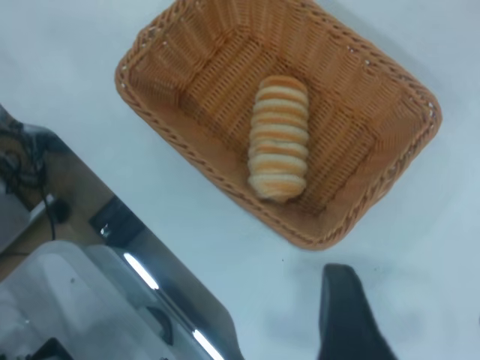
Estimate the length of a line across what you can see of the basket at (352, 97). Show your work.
Real size ≈ 20.4 cm
Opposite edges: (209, 179), (338, 21)
Size in the image = √((338 − 209)² + (179 − 21)²) = 204 px
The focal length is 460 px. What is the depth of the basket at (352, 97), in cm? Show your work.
Distance = focal length × real size / size in the image = 460 × 20.4 / 204 = 46.0 cm
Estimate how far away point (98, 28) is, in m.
0.593
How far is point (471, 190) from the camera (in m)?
0.504
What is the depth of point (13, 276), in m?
0.887
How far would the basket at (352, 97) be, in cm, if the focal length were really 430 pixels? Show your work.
Distance = focal length × real size / size in the image = 430 × 20.4 / 204 = 43.0 cm
